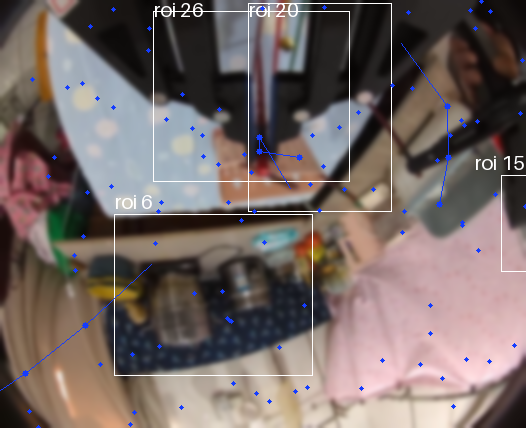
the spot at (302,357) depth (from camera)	110.0 cm.
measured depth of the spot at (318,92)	6.0 cm.
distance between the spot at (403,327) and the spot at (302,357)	72.9 cm.
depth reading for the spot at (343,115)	42.0 cm.
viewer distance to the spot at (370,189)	70.1 cm.
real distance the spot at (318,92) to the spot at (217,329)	122.0 cm.
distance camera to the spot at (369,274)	96.5 cm.
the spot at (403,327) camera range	70.2 cm.
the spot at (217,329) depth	99.2 cm.
